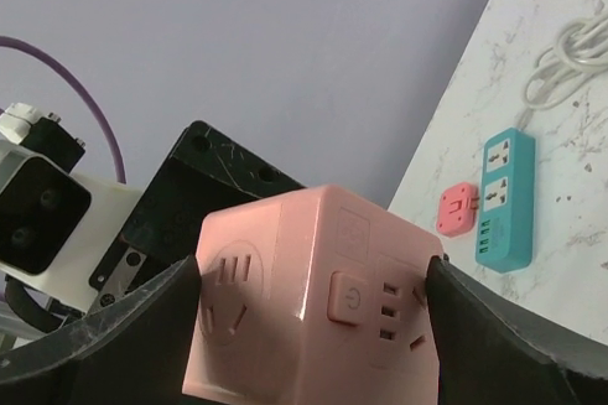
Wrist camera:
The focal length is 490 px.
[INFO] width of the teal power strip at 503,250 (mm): 54
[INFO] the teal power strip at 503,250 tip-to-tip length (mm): 161
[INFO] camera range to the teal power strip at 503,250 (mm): 487
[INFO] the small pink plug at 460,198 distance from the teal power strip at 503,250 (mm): 131
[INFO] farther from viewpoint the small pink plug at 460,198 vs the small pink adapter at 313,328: small pink plug
